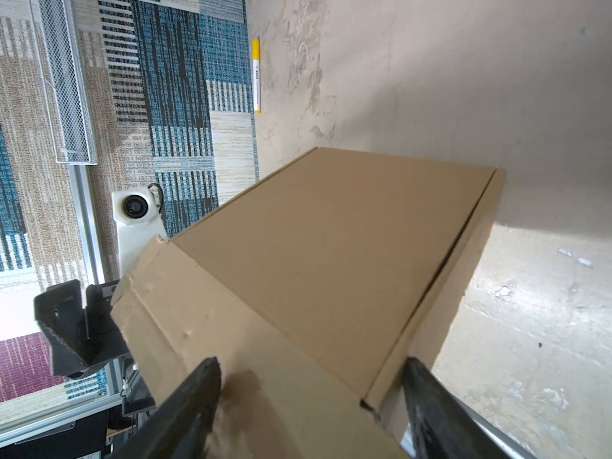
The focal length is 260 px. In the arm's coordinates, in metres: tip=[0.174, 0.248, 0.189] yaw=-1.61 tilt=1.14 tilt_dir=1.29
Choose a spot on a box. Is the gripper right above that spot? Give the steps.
Box: at (312, 285)
Going straight down, the gripper lands at: (306, 374)
Gap right in the picture: about -0.025 m (measured parallel to the ground, though from here the point appears right of the landing spot)
Gap up in the picture: about 0.018 m
Picture right, in the arm's axes = (cos(yaw), sin(yaw)) = (cos(-1.61), sin(-1.61)) = (-0.039, -0.999)
Picture up, in the arm's axes = (-sin(yaw), cos(yaw)) = (0.999, -0.039)
Move = gap right * picture right + gap up * picture up = -0.025 * (-0.039, -0.999) + 0.018 * (0.999, -0.039) = (0.019, 0.024) m
Goal = tip + move = (0.174, 0.248) + (0.019, 0.024) = (0.193, 0.272) m
Length of the move = sqrt(0.019^2 + 0.024^2) = 0.031 m
Lined up (within 0.02 m)? 0.031 >= 0.02, so no
